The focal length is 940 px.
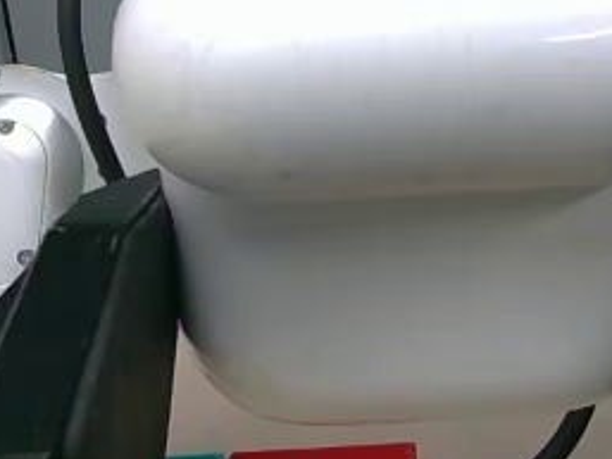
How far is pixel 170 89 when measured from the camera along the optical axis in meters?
0.07

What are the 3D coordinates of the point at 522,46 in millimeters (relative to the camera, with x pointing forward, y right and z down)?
(70, 16, -14)

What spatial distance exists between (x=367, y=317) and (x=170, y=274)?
0.064 ft

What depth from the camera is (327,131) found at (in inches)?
2.85

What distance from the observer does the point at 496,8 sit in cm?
7.0

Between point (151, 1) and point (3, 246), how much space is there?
0.22 metres

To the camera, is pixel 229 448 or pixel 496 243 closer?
pixel 496 243

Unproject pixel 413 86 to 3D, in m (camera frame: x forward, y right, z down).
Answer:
(0.071, 0.008, -0.011)

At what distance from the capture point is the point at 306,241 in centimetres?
8.6

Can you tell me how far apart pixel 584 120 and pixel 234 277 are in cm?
3.6

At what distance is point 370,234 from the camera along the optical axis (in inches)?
3.35

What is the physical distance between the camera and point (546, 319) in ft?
0.29

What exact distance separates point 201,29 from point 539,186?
0.03 meters

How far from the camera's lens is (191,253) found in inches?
3.55

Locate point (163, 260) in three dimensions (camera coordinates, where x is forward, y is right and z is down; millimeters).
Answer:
(90, -13, 3)

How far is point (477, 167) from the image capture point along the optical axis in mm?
75

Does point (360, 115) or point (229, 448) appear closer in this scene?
point (360, 115)

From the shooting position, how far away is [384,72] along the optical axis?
0.07 metres

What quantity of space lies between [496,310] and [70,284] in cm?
3.9

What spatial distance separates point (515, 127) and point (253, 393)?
40 millimetres
